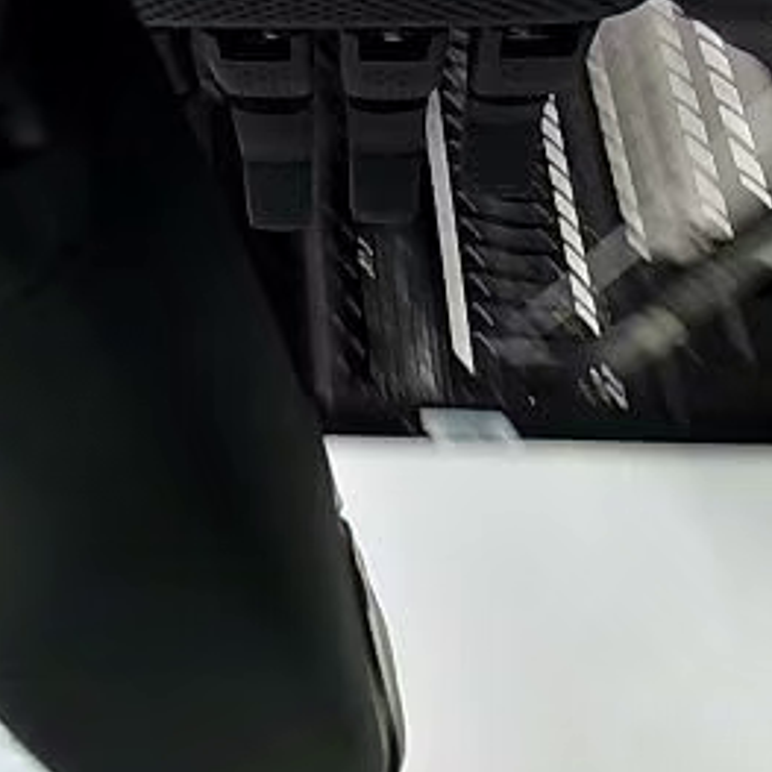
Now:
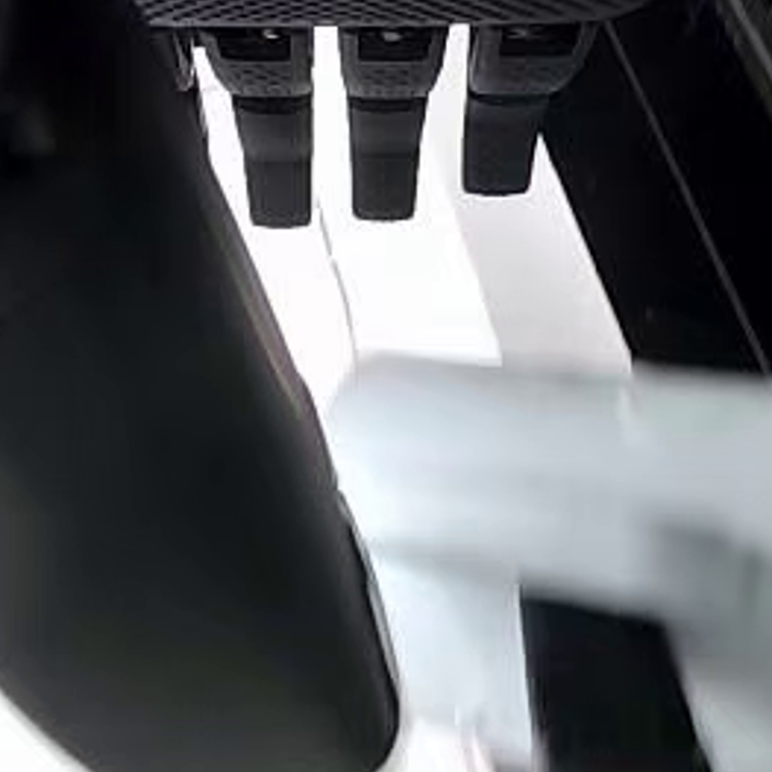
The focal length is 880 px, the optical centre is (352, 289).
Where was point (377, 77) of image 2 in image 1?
on the gripper
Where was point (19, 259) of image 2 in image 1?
on the gripper
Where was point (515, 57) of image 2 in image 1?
on the gripper
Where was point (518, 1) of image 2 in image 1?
on the gripper
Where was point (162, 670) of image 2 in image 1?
on the gripper
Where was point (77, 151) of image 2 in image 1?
on the gripper
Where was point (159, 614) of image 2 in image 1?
on the gripper
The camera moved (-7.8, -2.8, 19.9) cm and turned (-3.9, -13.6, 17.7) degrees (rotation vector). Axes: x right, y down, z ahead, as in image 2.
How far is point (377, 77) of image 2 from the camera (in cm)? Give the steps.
Same point in image 1: it moves with the camera, so can't triangulate
Depth ≈ 13.5 cm
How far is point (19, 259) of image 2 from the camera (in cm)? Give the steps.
Same point in image 1: it moves with the camera, so can't triangulate
Depth ≈ 5.1 cm
